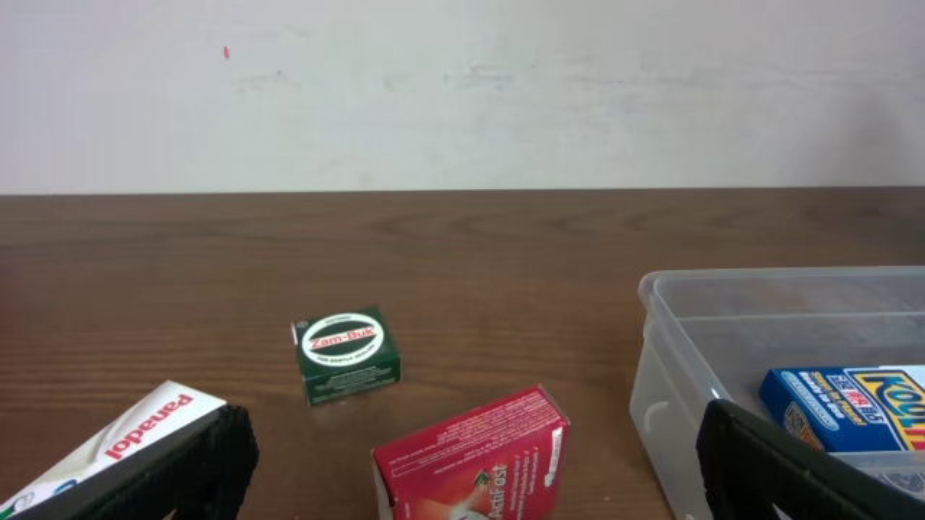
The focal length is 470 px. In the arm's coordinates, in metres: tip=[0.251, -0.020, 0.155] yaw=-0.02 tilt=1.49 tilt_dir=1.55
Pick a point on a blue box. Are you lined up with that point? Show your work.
Blue box: at (853, 409)
Spot straight below the gripper: below the image
Offset right in the image ~ 0.234 m
Offset up in the image ~ 0.127 m
Image right, in the arm's axes = (cos(yaw), sin(yaw)) = (cos(-0.02), sin(-0.02)) = (1.000, -0.020)
Image up, in the arm's axes = (-sin(yaw), cos(yaw)) = (0.020, 1.000)
Move = offset right * image right + offset up * image up = 0.234 * (1.000, -0.020) + 0.127 * (0.020, 1.000) = (0.237, 0.122) m
Goal = tip + move = (0.251, -0.020) + (0.237, 0.122) = (0.488, 0.102) m
Length of the move = sqrt(0.237**2 + 0.122**2) = 0.267 m
Lined up (within 0.02 m)? 0.267 >= 0.02, so no
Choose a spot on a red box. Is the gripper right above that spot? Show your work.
Red box: at (470, 470)
Spot straight below the gripper: below the image
Offset right in the image ~ 0.007 m
Offset up in the image ~ 0.058 m
Image right, in the arm's axes = (cos(yaw), sin(yaw)) = (cos(-0.02), sin(-0.02)) = (1.000, -0.020)
Image up, in the arm's axes = (-sin(yaw), cos(yaw)) = (0.020, 1.000)
Move = offset right * image right + offset up * image up = 0.007 * (1.000, -0.020) + 0.058 * (0.020, 1.000) = (0.008, 0.058) m
Goal = tip + move = (0.251, -0.020) + (0.008, 0.058) = (0.259, 0.038) m
Length of the move = sqrt(0.008**2 + 0.058**2) = 0.059 m
Lined up (within 0.02 m)? 0.059 >= 0.02, so no
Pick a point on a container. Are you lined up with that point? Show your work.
Container: at (740, 322)
Spot straight below the gripper: below the image
Offset right in the image ~ 0.173 m
Offset up in the image ~ 0.162 m
Image right, in the arm's axes = (cos(yaw), sin(yaw)) = (cos(-0.02), sin(-0.02)) = (1.000, -0.020)
Image up, in the arm's axes = (-sin(yaw), cos(yaw)) = (0.020, 1.000)
Move = offset right * image right + offset up * image up = 0.173 * (1.000, -0.020) + 0.162 * (0.020, 1.000) = (0.176, 0.159) m
Goal = tip + move = (0.251, -0.020) + (0.176, 0.159) = (0.427, 0.139) m
Length of the move = sqrt(0.176**2 + 0.159**2) = 0.237 m
Lined up (within 0.02 m)? 0.237 >= 0.02, so no
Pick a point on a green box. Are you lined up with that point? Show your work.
Green box: at (349, 356)
Spot straight below the gripper: below the image
Offset right in the image ~ -0.072 m
Offset up in the image ~ 0.172 m
Image right, in the arm's axes = (cos(yaw), sin(yaw)) = (cos(-0.02), sin(-0.02)) = (1.000, -0.020)
Image up, in the arm's axes = (-sin(yaw), cos(yaw)) = (0.020, 1.000)
Move = offset right * image right + offset up * image up = -0.072 * (1.000, -0.020) + 0.172 * (0.020, 1.000) = (-0.069, 0.173) m
Goal = tip + move = (0.251, -0.020) + (-0.069, 0.173) = (0.182, 0.153) m
Length of the move = sqrt((-0.069)**2 + 0.173**2) = 0.186 m
Lined up (within 0.02 m)? 0.186 >= 0.02, so no
